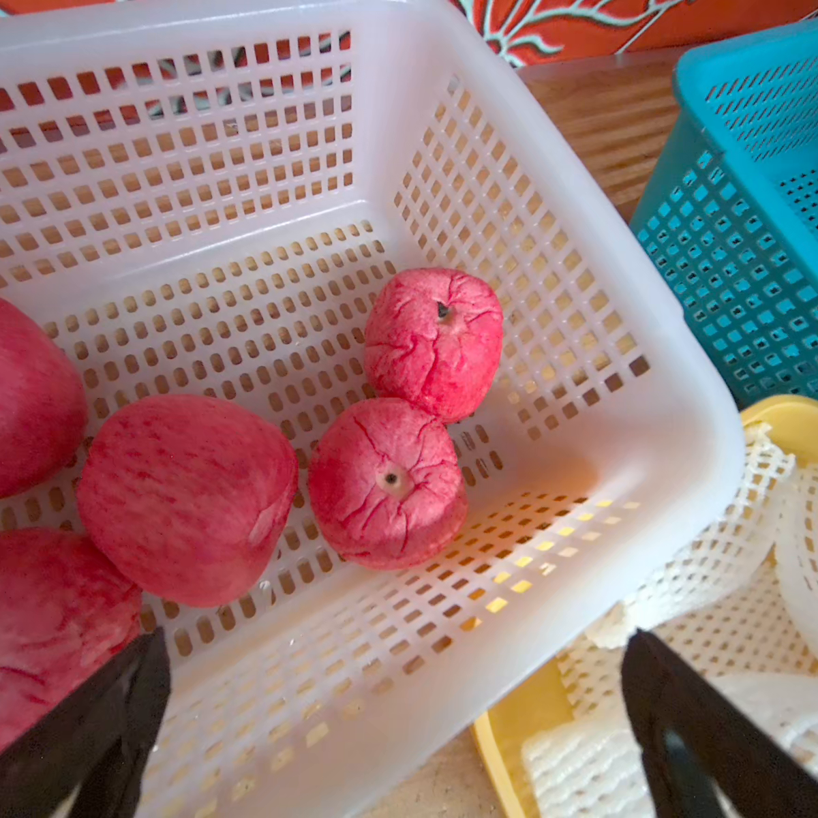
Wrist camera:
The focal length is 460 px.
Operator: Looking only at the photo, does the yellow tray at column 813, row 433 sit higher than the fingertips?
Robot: Yes.
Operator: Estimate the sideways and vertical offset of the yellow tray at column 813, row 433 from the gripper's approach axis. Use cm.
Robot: Right by 21.5 cm, down by 3.5 cm.
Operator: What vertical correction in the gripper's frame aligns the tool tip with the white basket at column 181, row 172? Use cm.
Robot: Up by 7.8 cm.
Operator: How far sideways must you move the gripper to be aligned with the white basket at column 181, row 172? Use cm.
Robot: Left by 10.7 cm.
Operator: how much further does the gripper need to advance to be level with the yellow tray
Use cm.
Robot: 14.0 cm.
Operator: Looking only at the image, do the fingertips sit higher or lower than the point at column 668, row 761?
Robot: Higher.
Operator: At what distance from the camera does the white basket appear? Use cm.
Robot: 22.9 cm.
